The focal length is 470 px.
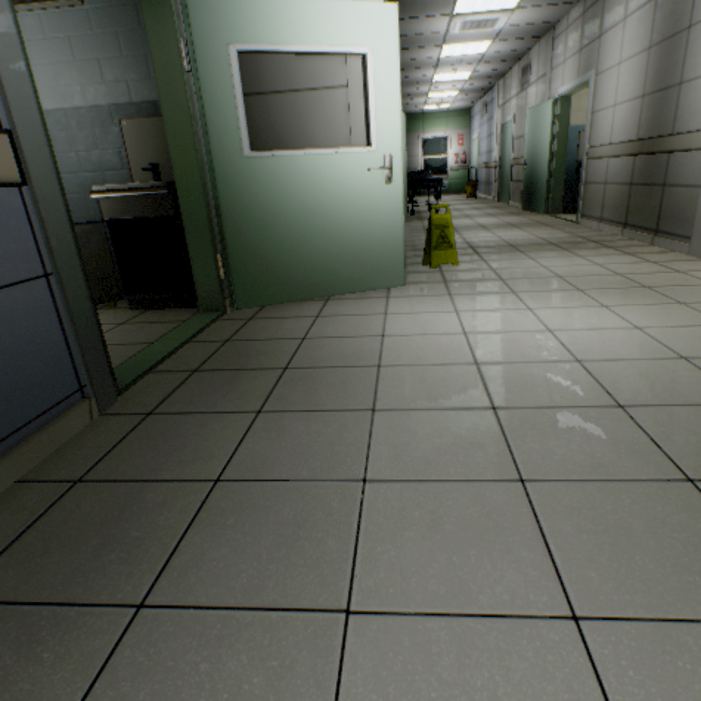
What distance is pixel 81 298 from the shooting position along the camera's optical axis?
81.2 inches

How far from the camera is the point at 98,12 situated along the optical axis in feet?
12.5

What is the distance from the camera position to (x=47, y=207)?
1.89 meters

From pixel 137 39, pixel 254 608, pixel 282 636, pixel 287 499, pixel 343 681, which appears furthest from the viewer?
pixel 137 39

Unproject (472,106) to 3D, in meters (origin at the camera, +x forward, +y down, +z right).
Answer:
(19.14, -9.76, 4.95)

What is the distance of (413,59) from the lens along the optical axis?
35.0 feet

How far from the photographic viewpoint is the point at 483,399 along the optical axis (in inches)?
79.5

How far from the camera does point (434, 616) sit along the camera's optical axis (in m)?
1.03

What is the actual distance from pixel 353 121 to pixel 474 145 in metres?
17.0

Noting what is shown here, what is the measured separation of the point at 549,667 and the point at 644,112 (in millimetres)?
6544

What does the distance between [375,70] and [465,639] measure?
12.0 feet

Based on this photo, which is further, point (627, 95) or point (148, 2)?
point (627, 95)

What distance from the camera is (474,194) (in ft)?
52.9

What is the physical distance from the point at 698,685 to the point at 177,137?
12.1ft

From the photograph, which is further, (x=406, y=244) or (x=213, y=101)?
(x=406, y=244)

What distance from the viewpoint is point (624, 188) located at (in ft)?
19.9

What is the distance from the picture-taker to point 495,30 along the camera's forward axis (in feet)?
28.7

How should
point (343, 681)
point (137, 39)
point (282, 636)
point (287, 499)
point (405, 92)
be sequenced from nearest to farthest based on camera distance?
1. point (343, 681)
2. point (282, 636)
3. point (287, 499)
4. point (137, 39)
5. point (405, 92)

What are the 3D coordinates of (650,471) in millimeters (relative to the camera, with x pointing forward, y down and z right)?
(1462, 386, 952)

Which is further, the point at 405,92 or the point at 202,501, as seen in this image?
the point at 405,92

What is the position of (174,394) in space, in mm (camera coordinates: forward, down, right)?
(2303, 218, -845)

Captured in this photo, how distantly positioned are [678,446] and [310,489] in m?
1.26

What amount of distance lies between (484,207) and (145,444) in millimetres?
12230
